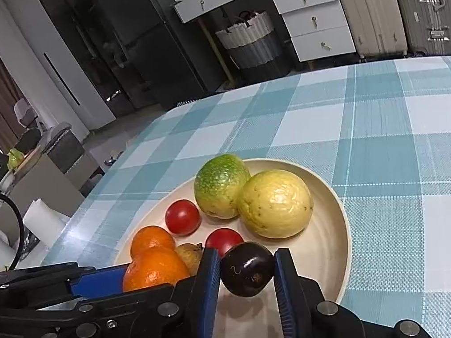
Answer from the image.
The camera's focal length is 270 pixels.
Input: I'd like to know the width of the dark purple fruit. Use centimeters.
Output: roughly 2.6 cm
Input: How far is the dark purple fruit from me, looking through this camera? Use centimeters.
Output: roughly 11.6 cm
